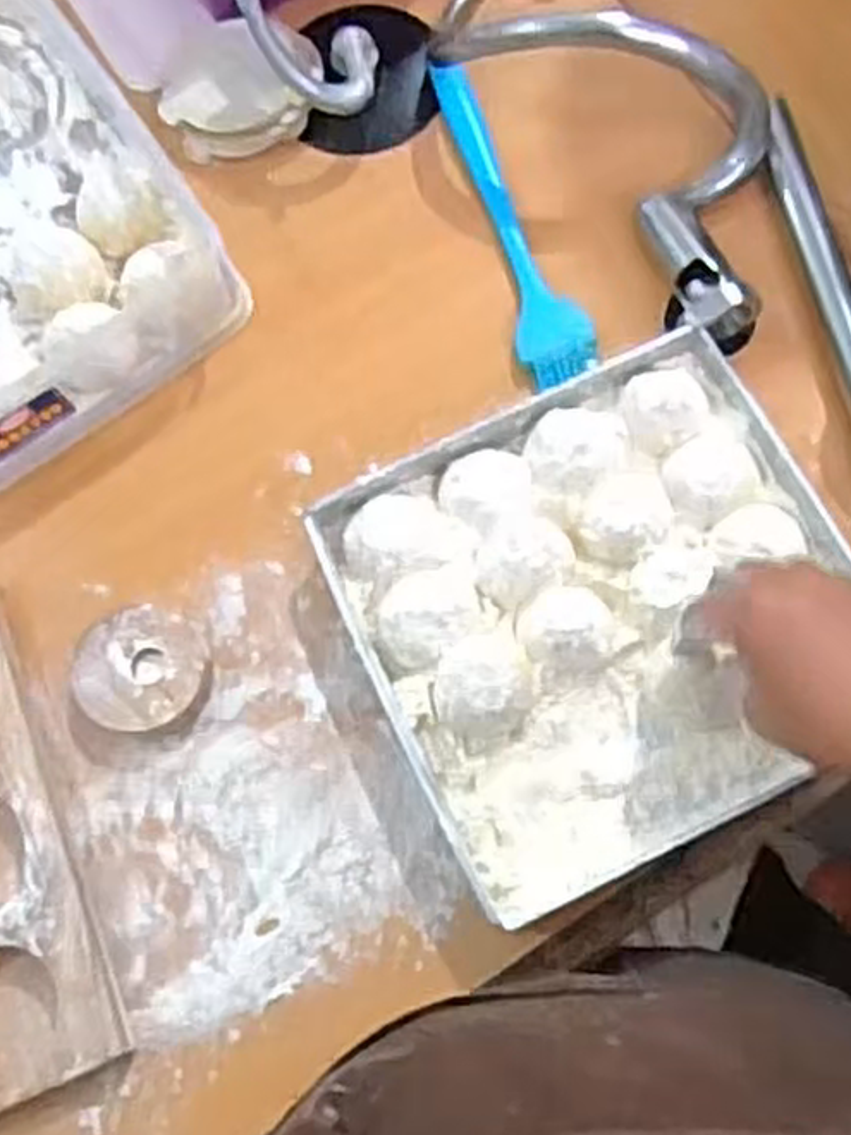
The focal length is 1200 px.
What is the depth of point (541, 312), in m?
0.670
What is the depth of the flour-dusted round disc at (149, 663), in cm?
60.4
